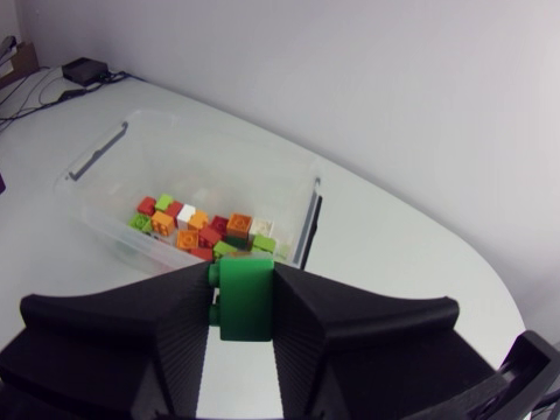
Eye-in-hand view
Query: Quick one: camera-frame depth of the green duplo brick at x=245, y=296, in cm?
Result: Around 9.3 centimetres.
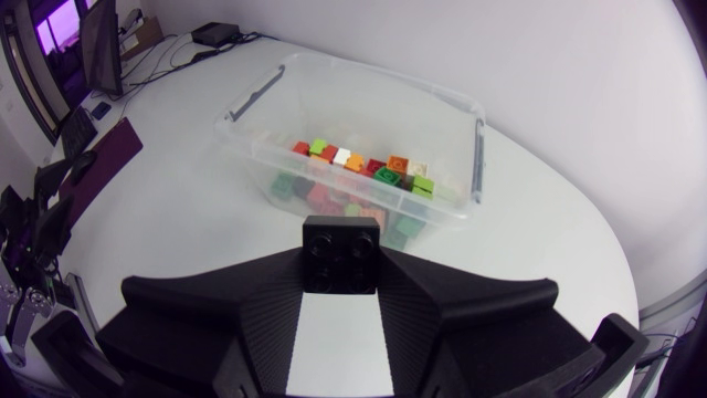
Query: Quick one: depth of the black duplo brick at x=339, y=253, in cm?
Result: Around 9.7 centimetres.
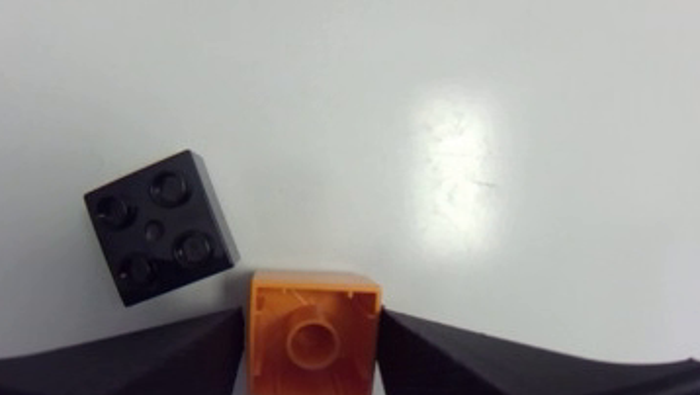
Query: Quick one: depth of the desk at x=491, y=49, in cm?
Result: Around 13.8 centimetres.
